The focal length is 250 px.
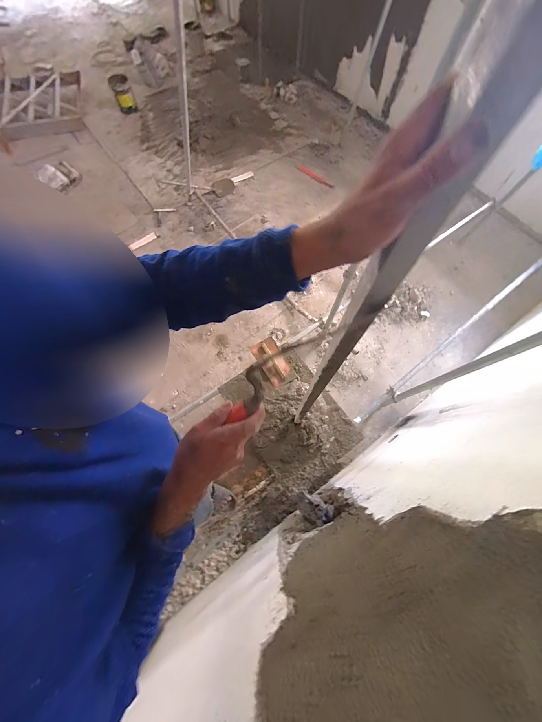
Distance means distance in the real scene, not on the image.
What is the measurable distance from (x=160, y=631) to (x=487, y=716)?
1849mm

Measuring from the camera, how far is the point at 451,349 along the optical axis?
233.1 cm

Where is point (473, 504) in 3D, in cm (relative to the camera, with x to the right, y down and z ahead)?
(58.6, 41.6, 72.2)

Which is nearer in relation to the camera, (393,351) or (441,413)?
(441,413)

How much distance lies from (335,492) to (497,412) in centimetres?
104.3

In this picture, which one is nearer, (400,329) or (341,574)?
(341,574)

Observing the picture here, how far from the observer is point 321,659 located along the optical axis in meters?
0.598

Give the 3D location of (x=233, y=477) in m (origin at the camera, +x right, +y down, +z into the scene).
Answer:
(-0.189, 0.581, 1.245)

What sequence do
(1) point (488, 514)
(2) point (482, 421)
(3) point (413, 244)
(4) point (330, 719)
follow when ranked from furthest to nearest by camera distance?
1. (2) point (482, 421)
2. (1) point (488, 514)
3. (4) point (330, 719)
4. (3) point (413, 244)

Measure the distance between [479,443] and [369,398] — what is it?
120.7cm

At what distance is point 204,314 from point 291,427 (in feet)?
3.539

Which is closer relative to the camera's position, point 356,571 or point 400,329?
point 356,571

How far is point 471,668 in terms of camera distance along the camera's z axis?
1.331 feet

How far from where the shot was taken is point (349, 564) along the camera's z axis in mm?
862

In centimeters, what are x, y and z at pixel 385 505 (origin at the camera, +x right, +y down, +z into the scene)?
(48.4, 60.8, 105.1)

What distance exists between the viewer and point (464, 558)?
58.9 cm

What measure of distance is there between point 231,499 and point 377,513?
2.155ft

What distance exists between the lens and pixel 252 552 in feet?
5.487

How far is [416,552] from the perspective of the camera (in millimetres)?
705

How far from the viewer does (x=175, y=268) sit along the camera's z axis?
0.894 feet

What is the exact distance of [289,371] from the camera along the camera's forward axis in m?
1.418

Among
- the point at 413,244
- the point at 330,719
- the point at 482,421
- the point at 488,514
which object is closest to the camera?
the point at 413,244

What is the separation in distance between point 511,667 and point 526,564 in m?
0.186
